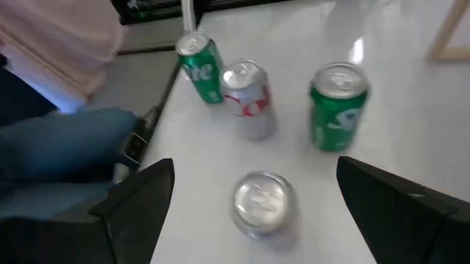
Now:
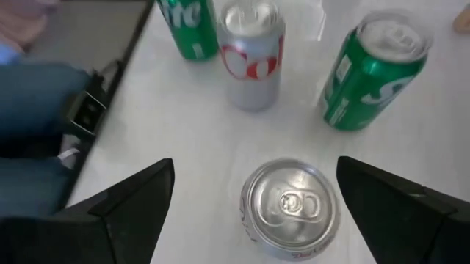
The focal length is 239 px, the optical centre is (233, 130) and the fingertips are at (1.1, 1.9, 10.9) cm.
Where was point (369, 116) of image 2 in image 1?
[343, 138]
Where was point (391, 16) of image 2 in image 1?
[339, 65]
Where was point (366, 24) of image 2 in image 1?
[318, 74]
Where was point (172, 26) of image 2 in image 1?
[193, 81]
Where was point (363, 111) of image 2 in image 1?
[336, 135]
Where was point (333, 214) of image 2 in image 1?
[288, 206]
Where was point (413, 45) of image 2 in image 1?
[353, 85]
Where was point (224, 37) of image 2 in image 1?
[224, 89]
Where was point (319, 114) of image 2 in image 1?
[309, 140]
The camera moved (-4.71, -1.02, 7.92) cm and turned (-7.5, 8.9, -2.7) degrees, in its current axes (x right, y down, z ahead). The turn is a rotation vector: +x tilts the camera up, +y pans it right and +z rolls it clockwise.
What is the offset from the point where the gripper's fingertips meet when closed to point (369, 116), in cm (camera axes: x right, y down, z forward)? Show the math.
Match in image 1: (343, 138)
Lens distortion: small
Without the rotation = (343, 138) rotated by (7.5, -8.9, 2.7) degrees = (301, 111)
Parallax in x = 301 - 369 = -68 px
Pixels from centre = 301 - 233 = 68 px
Depth = (focal length · move right - pixels from centre · move ahead) / parallax = (239 · (-4.71) - 68 · 7.92) / (-68) = (-1125.69 - 538.56) / (-68) = -1664.25 / (-68) = 24.5 cm
Right of the camera = (x - centre x) · depth / focal length = (369 - 233) · 24.5 / 239 = 13.9 cm
Down from the camera = (y - centre y) · depth / focal length = (116 - 130) · 24.5 / 239 = -1.4 cm
From the fingertips = (right, down, depth) - fingertips = (13.9, -1.4, 24.5) - (1.1, 1.9, 10.9) = (12.8, -3.3, 13.6) cm
Is that point where the fingertips would close? no
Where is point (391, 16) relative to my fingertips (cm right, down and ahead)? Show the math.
Match in image 1: (339, 65)
Lens distortion: small
Without the rotation = (339, 65) rotated by (7.5, -8.9, 2.7) degrees = (304, 39)
Parallax in x = 304 - 391 = -87 px
Pixels from centre = 304 - 233 = 71 px
Depth = (focal length · move right - pixels from centre · move ahead) / parallax = (239 · (-4.71) - 71 · 7.92) / (-87) = (-1125.69 - 562.32) / (-87) = -1688.01 / (-87) = 19.4 cm
Right of the camera ≈ 13.0 cm
Down from the camera ≈ -9.4 cm
From the fingertips = (right, down, depth) - fingertips = (13.0, -9.4, 19.4) - (1.1, 1.9, 10.9) = (11.9, -11.3, 8.5) cm
Is that point where the fingertips would close? no
